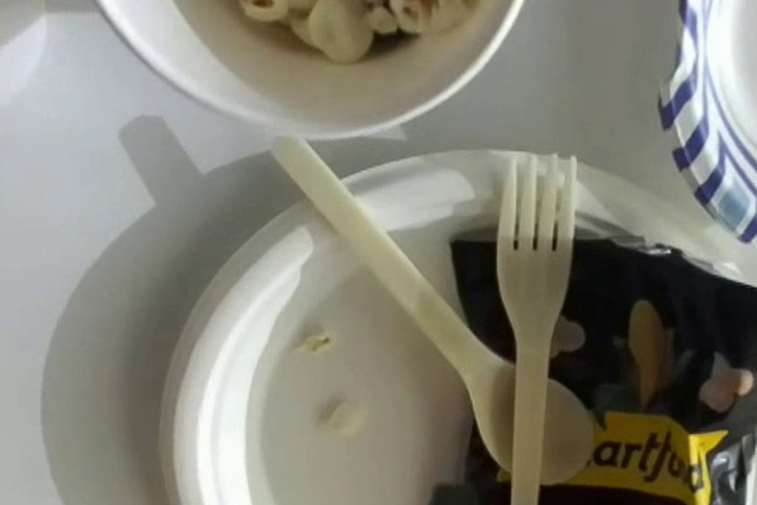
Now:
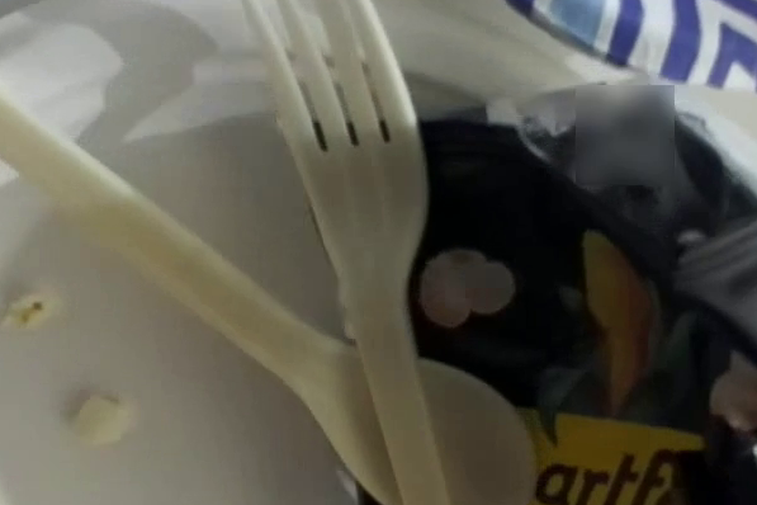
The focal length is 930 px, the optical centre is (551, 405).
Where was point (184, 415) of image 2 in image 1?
[397, 424]
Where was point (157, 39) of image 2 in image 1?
[478, 197]
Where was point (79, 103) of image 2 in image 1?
[417, 224]
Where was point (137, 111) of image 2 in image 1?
[445, 232]
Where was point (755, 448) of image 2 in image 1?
moved
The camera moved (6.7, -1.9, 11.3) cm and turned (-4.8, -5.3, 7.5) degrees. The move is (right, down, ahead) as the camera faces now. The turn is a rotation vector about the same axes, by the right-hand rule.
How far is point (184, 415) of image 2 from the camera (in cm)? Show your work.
Same point in image 1: (397, 424)
Lens distortion: small
Corrected for the turn = (397, 424) rotated by (4.8, 5.3, -7.5) degrees = (483, 361)
Shift in x = 483 − 184 = 299 px
Pixels from centre = 483 − 551 = -68 px
Depth = (focal length × move right − pixels from centre × move ahead) / shift = (930 × 6.7 − (-68) × 11.3) / 299 = (6231 − (-768.4)) / 299 = 6999.4 / 299 = 23.4 cm
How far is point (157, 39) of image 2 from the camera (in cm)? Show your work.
Same point in image 1: (478, 197)
Lens distortion: small
Corrected for the turn = (478, 197) rotated by (4.8, 5.3, -7.5) degrees = (531, 121)
Shift in x = 531 − 157 = 374 px
Pixels from centre = 531 − 551 = -20 px
Depth = (focal length × move right − pixels from centre × move ahead) / shift = (930 × 6.7 − (-20) × 11.3) / 374 = (6231 − (-226)) / 374 = 6457 / 374 = 17.3 cm
